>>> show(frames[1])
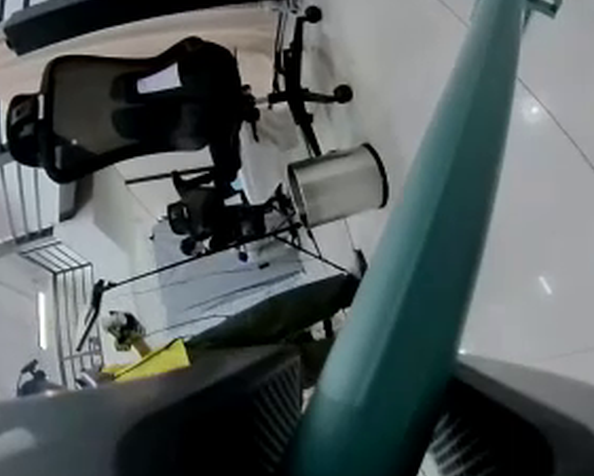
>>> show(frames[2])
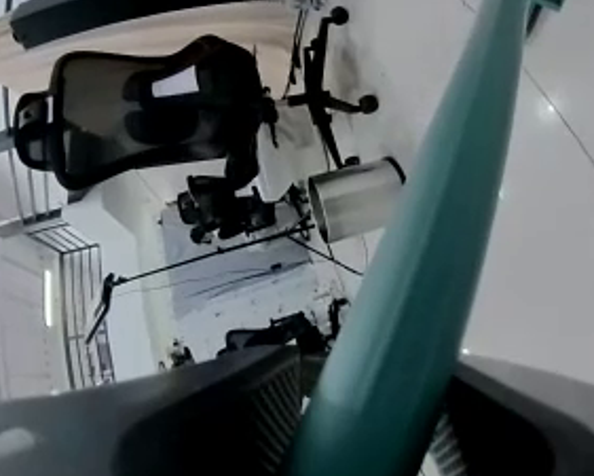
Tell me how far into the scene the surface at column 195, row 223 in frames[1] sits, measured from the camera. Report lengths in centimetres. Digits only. 262
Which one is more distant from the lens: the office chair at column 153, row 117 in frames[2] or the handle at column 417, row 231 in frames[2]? office chair
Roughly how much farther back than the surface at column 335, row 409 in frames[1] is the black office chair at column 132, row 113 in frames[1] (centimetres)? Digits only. 89
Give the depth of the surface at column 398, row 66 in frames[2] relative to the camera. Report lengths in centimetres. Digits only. 77
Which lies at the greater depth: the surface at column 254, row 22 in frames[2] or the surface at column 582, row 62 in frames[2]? surface at column 254, row 22 in frames[2]
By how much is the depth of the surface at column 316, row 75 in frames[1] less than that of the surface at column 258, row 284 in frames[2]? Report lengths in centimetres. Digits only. 226
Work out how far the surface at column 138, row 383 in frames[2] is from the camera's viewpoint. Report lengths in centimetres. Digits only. 8
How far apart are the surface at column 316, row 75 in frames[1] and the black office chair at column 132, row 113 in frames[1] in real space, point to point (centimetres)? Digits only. 76
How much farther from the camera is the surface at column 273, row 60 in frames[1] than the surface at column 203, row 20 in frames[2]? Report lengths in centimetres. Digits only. 49
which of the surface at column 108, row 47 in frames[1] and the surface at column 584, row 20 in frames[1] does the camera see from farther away surface at column 108, row 47 in frames[1]
